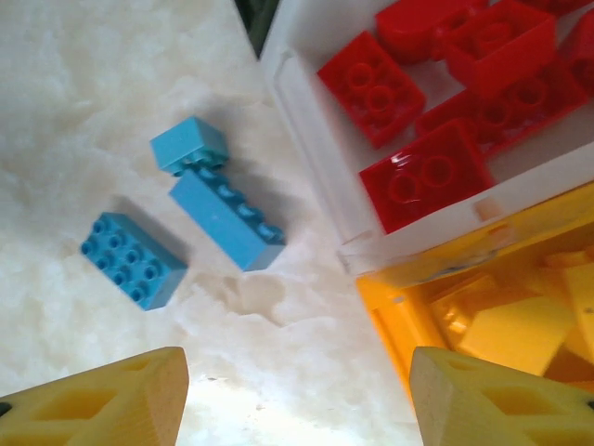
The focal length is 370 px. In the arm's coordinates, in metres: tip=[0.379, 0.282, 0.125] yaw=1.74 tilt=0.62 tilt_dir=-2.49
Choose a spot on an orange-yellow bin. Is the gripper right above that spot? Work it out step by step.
Orange-yellow bin: pixel (389, 307)
Where the gripper would land: (362, 310)
Error right in the image ≈ 0.017 m
Error up in the image ≈ 0.007 m
Image right, in the arm's axes = (cos(yaw), sin(yaw)) = (cos(1.74), sin(1.74)) = (-0.168, 0.986)
Image up, in the arm's axes = (-sin(yaw), cos(yaw)) = (-0.986, -0.168)
Move = error right · image right + error up · image up = 0.017 · (-0.168, 0.986) + 0.007 · (-0.986, -0.168) = (-0.010, 0.016) m
Target = tip + move = (0.379, 0.282) + (-0.010, 0.016) = (0.369, 0.298) m
Length of the move = √((-0.010)² + 0.016²) = 0.019 m
Lined up (within 0.02 m)? 0.019 < 0.02, so yes
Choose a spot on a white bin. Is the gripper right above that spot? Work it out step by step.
White bin: pixel (311, 159)
Where the gripper would land: (362, 310)
Error right in the image ≈ -0.018 m
Error up in the image ≈ 0.075 m
Image right, in the arm's axes = (cos(yaw), sin(yaw)) = (cos(1.74), sin(1.74)) = (-0.168, 0.986)
Image up, in the arm's axes = (-sin(yaw), cos(yaw)) = (-0.986, -0.168)
Move = error right · image right + error up · image up = -0.018 · (-0.168, 0.986) + 0.075 · (-0.986, -0.168) = (-0.071, -0.030) m
Target = tip + move = (0.379, 0.282) + (-0.071, -0.030) = (0.308, 0.252) m
Length of the move = √((-0.071)² + (-0.030)²) = 0.077 m
Lined up (within 0.02 m)? 0.077 ≥ 0.02, so no
